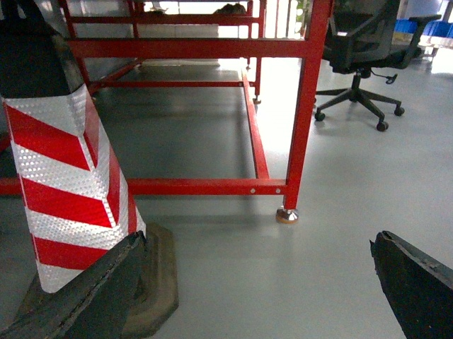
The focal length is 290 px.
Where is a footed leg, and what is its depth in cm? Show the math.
Position in the image: (287, 214)
Edge pixels: (276, 213), (297, 219)
Span in the image = √((297 − 276)² + (219 − 213)²) = 22 px
Real span ≈ 7.5 cm
Depth = focal length × real span / span in the image = 290 × 7.5 / 22 = 98.9 cm
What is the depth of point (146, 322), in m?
0.64
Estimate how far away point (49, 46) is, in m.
0.44
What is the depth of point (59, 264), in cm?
58.5
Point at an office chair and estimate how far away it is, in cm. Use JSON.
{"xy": [361, 42], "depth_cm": 145.8}
